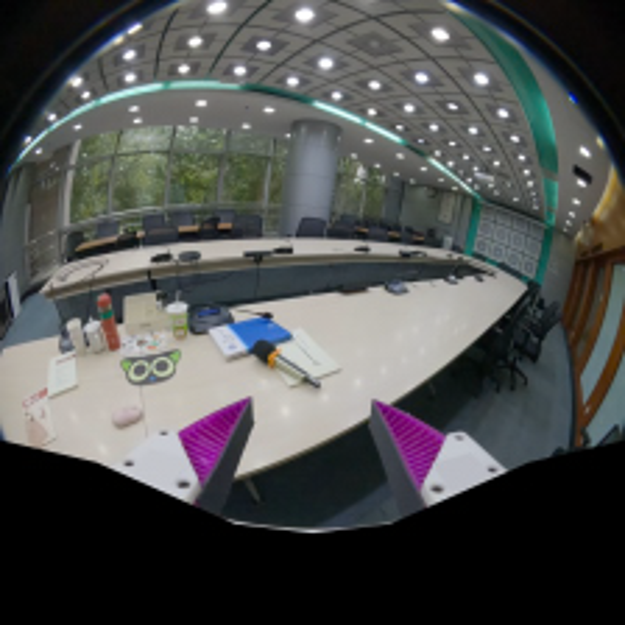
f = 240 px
(1) Where in the image do you see a long light conference table, and how far from the camera (in m)?
Solution: x=364, y=350, 1.02 metres
